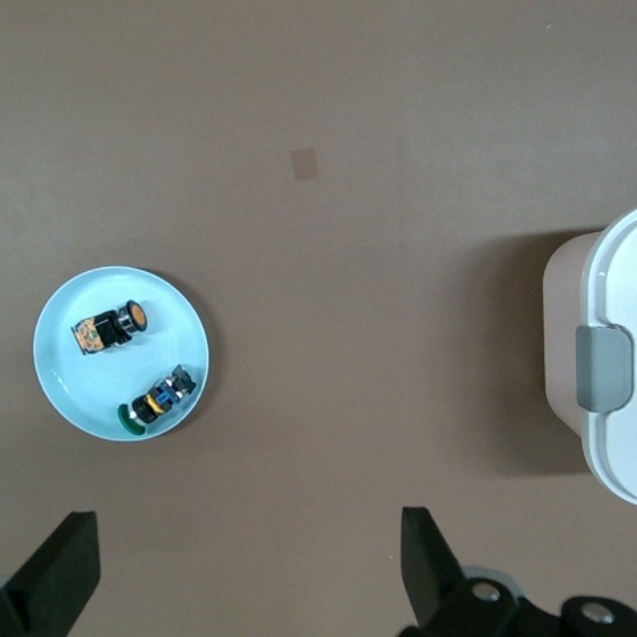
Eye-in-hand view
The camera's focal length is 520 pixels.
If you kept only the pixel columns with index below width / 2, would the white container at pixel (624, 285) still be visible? no
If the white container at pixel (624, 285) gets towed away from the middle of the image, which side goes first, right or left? right
